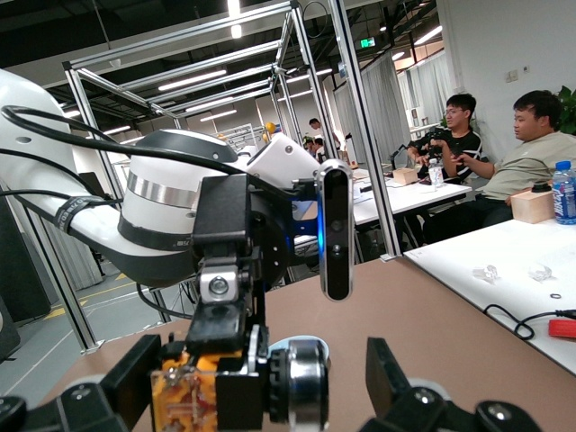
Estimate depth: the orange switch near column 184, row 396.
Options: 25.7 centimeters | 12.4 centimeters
12.4 centimeters
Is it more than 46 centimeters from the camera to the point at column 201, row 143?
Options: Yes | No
No
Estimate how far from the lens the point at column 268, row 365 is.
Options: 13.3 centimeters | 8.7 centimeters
13.3 centimeters
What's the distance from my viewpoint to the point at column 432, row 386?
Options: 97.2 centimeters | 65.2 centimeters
65.2 centimeters
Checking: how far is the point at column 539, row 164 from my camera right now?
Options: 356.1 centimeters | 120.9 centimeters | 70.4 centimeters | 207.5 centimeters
207.5 centimeters
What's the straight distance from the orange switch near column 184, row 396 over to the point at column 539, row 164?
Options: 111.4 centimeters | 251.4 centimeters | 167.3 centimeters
251.4 centimeters
